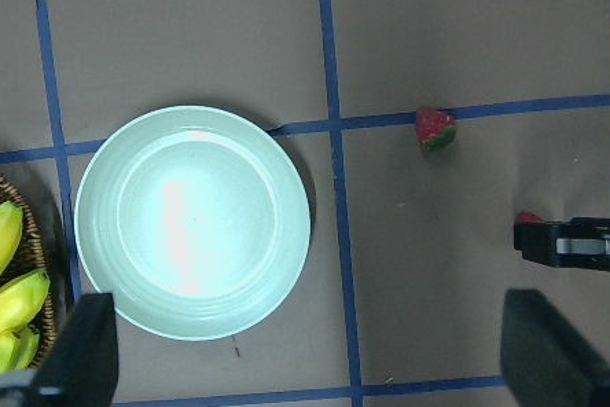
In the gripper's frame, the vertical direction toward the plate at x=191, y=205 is down.
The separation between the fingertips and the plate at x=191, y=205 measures 0.40 metres.
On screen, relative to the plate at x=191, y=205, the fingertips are lower.
